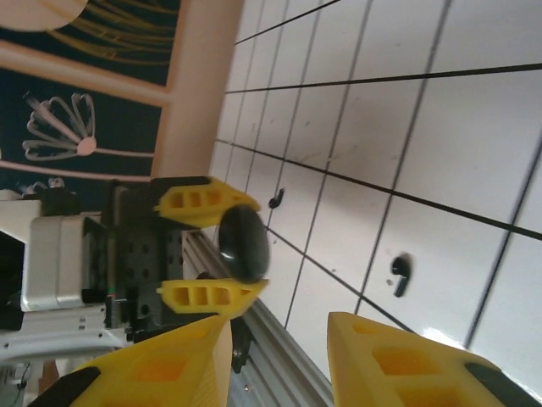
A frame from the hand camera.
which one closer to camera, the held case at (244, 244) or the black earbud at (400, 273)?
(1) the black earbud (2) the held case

2

